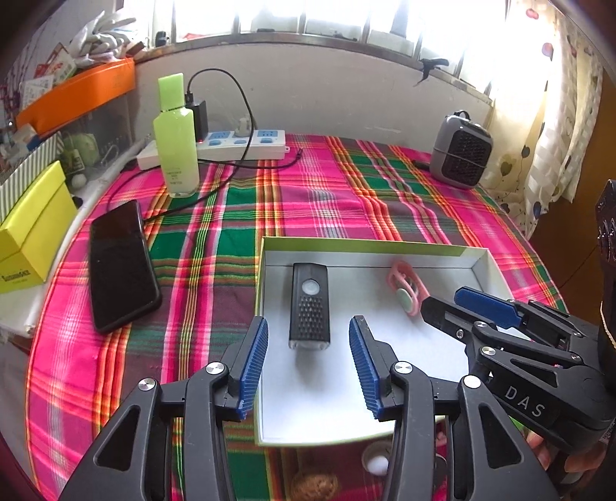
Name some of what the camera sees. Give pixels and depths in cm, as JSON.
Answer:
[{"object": "black light", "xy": [309, 304], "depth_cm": 16.2}, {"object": "phone", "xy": [119, 266], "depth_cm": 17.4}, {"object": "shallow box", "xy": [477, 266], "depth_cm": 22.4}, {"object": "plaid cloth", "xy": [308, 200], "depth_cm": 27.5}]

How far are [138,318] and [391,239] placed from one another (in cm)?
26.2

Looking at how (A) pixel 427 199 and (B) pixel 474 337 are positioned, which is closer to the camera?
(B) pixel 474 337

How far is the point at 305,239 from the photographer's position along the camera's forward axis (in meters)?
0.18

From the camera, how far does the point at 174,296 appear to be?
17.7cm

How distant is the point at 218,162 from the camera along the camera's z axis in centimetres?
29.4

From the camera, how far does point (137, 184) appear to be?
0.918 ft

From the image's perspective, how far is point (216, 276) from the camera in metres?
0.19

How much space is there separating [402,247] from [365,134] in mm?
441

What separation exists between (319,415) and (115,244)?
24.5cm

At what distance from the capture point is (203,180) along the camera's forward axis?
0.957 ft

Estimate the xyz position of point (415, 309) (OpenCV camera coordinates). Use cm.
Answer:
(9.0, 3.9, 17.9)

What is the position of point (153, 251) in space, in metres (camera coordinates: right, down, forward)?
(-0.155, -0.010, 0.202)

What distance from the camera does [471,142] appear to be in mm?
302

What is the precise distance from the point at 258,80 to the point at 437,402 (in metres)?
0.56

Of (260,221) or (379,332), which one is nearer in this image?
(379,332)

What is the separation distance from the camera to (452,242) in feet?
0.86

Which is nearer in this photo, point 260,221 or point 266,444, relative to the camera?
point 266,444
